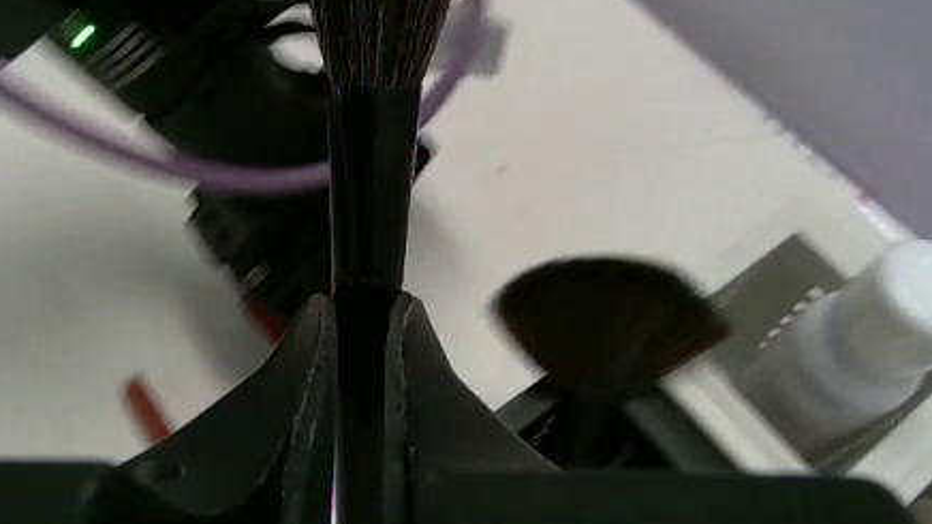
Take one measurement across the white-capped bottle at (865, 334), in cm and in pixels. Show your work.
Actual size ≈ 4.2 cm
Edge pixels: (830, 294), (915, 390)
Size in pixels = sqrt((915 - 830)^2 + (390 - 294)^2) = 128 px
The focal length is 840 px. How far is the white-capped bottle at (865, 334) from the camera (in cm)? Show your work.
Distance from the camera = focal length * actual size / size in pixels = 840 * 4.2 / 128 = 27.6 cm
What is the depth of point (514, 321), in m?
0.27
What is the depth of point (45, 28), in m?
0.27
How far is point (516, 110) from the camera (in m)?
0.53
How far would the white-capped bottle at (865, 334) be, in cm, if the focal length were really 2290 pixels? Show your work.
Distance from the camera = focal length * actual size / size in pixels = 2290 * 4.2 / 128 = 75.1 cm
